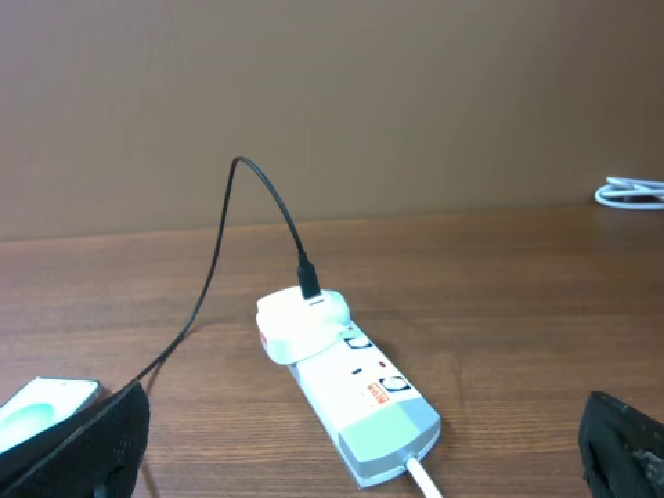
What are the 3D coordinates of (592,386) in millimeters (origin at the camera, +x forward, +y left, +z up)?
(312, -190, -100)

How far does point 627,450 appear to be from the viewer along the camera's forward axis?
0.245 ft

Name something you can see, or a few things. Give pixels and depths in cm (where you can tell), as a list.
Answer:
- charger [210, 270]
- socket [349, 381]: 31.5 cm
- phone [24, 415]: 35.0 cm

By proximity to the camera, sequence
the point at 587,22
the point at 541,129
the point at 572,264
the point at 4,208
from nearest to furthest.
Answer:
the point at 572,264 → the point at 587,22 → the point at 541,129 → the point at 4,208

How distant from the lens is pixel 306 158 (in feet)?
1.960

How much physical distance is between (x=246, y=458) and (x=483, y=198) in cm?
45.6

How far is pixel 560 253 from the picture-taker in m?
0.481

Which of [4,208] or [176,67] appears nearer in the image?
[176,67]

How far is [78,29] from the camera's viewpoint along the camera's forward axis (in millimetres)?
539

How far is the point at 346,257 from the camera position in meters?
0.527

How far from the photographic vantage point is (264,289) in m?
0.485

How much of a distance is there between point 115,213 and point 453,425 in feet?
1.815

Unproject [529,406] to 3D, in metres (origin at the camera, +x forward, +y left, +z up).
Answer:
(0.305, -0.139, -0.110)

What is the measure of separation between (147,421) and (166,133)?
0.555m

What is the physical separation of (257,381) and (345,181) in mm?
325

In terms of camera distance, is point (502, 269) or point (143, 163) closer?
point (502, 269)

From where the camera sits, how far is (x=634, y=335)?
1.155 ft

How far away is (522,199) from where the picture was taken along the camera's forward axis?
1.980ft
